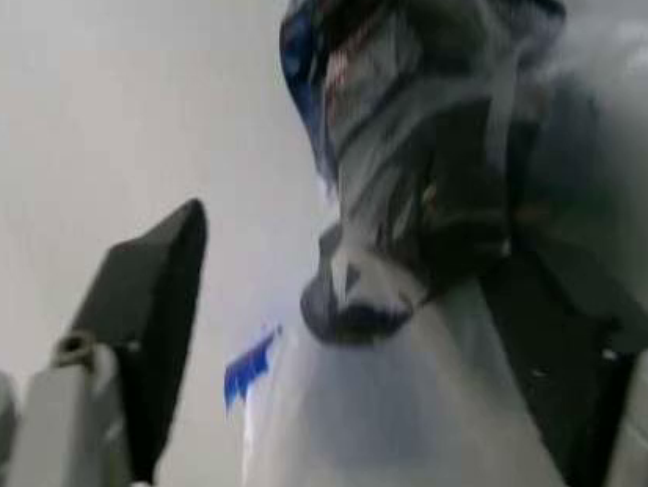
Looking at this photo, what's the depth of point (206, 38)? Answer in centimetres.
Point (206, 38) sits about 20 centimetres away.
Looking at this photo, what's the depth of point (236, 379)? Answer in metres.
0.27 metres, roughly.
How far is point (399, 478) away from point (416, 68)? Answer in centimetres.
Approximately 12 centimetres.
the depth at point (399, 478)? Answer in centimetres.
Roughly 19 centimetres.
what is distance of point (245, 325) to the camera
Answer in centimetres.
25 centimetres from the camera.
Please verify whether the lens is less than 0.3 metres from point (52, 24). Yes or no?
yes
